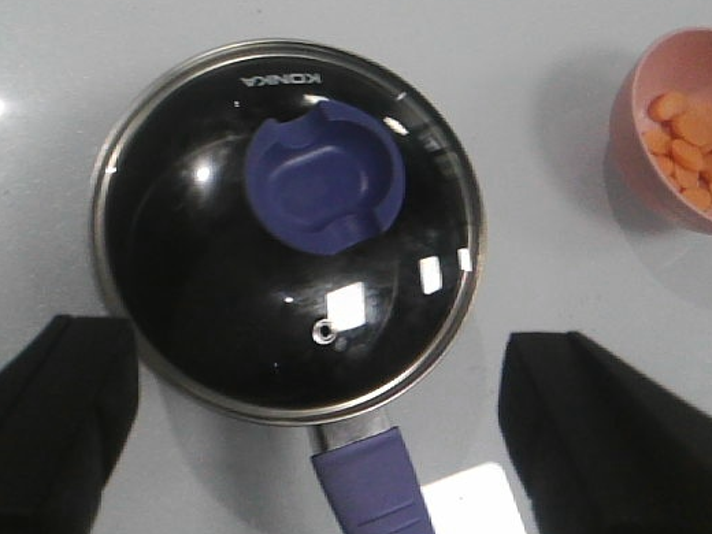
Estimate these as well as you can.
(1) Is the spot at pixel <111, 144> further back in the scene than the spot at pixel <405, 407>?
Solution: No.
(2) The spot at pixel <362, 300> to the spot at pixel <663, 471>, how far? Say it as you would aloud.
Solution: Twenty centimetres.
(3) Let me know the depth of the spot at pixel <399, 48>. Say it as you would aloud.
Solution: Forty-three centimetres.
